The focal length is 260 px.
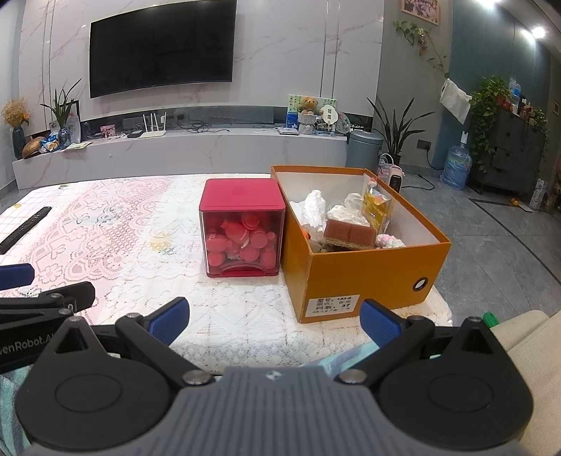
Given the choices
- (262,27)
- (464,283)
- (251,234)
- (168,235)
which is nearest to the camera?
(251,234)

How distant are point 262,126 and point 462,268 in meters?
1.69

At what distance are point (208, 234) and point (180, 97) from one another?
6.114ft

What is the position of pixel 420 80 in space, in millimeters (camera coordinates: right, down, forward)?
(1224, -1307, 1828)

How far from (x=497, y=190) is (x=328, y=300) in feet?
10.46

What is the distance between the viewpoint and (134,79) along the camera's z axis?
1.54m

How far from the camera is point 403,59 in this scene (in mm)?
1736

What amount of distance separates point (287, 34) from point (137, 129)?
1.37 metres

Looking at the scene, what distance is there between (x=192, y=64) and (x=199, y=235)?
5.520 ft

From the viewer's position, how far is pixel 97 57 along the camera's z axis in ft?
4.46

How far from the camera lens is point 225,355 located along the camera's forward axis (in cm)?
27.7

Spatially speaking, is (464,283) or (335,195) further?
(464,283)

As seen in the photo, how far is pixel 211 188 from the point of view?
1.269 ft

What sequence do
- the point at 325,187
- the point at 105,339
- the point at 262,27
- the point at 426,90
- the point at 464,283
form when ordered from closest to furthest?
the point at 105,339, the point at 325,187, the point at 464,283, the point at 262,27, the point at 426,90

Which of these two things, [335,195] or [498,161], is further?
[498,161]

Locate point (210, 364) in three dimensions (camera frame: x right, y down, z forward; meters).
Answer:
(-0.080, 0.154, 0.266)

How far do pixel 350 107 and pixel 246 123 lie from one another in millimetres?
854

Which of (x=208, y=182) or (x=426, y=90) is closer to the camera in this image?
(x=208, y=182)

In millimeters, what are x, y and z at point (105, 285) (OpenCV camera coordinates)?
(-275, 87, 344)

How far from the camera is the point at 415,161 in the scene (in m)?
2.27

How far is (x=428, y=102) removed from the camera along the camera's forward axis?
6.354 ft

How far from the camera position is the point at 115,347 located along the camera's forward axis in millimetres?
77

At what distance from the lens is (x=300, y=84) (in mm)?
1830
